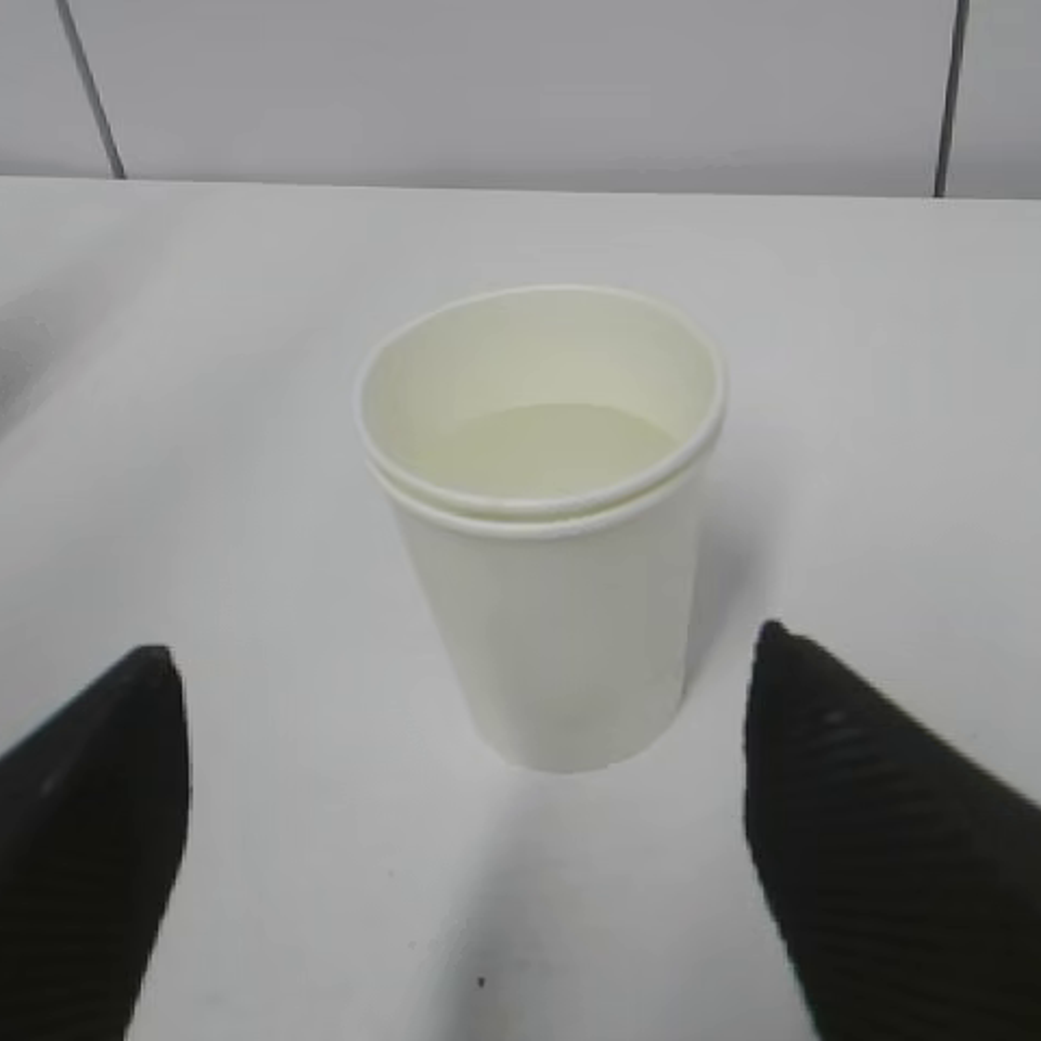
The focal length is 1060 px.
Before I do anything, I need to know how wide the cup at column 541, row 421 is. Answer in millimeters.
61
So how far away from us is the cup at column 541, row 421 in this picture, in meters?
0.255
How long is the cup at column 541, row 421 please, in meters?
0.106
